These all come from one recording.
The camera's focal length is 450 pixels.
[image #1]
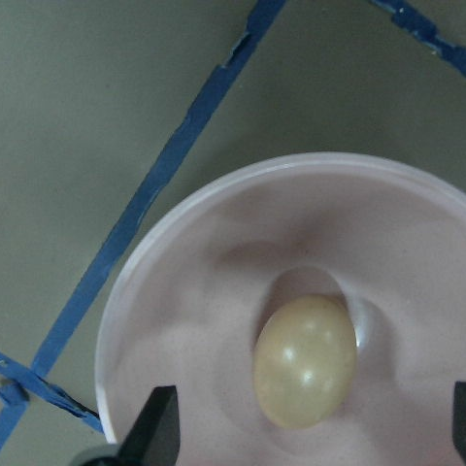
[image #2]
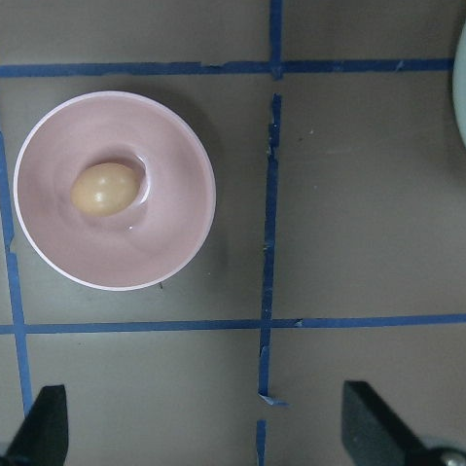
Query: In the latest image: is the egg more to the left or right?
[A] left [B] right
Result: A
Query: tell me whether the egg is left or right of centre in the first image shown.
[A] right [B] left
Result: A
